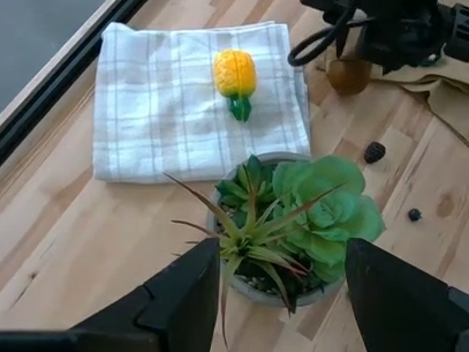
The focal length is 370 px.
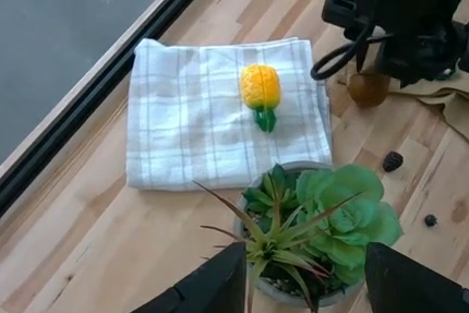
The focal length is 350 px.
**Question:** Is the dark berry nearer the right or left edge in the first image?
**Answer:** Right

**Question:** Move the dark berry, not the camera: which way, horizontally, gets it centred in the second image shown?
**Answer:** Left

